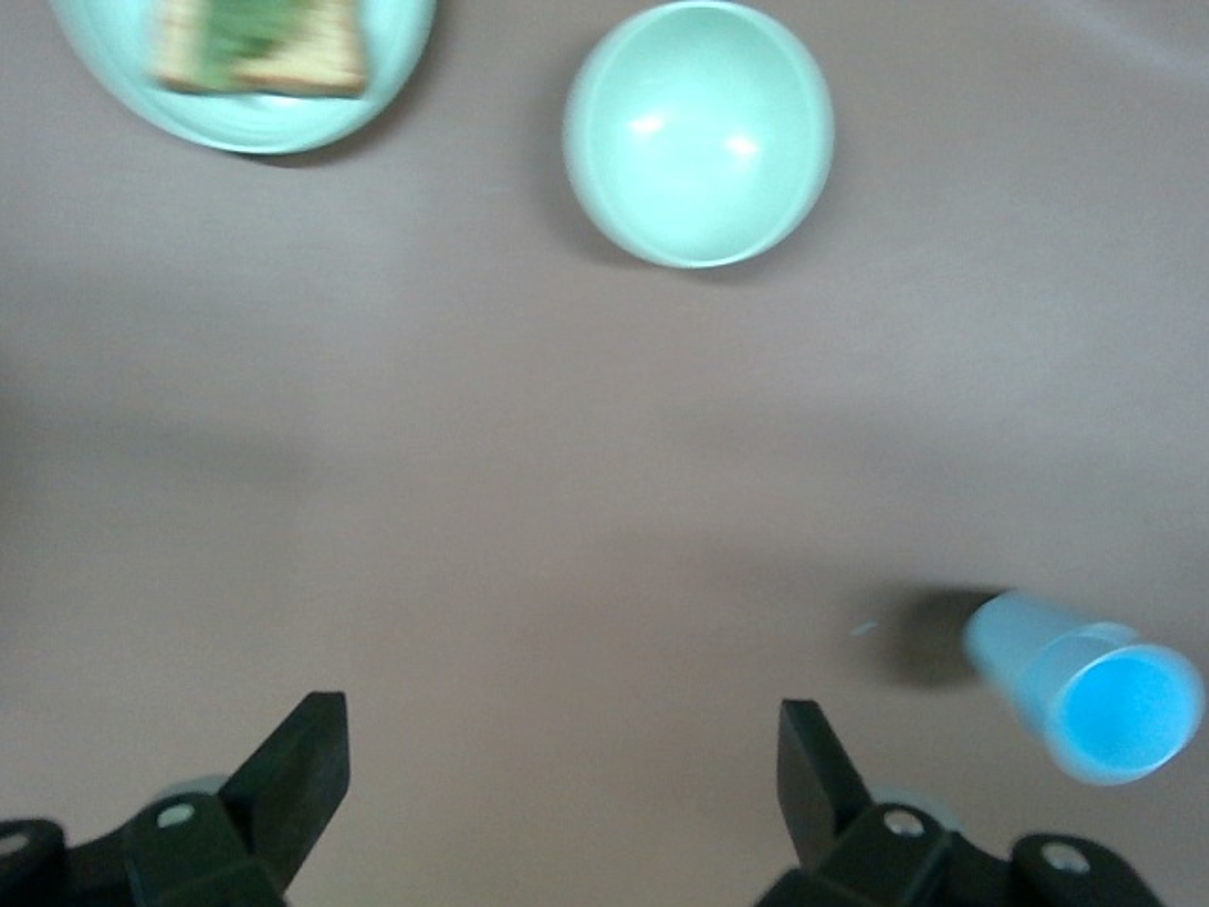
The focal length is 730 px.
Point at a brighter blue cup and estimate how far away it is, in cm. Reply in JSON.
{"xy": [1109, 700], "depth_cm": 42.2}
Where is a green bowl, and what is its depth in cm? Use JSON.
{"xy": [699, 131], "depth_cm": 42.8}
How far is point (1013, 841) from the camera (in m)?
0.549
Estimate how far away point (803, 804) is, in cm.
13.1
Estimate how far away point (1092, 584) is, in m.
0.509
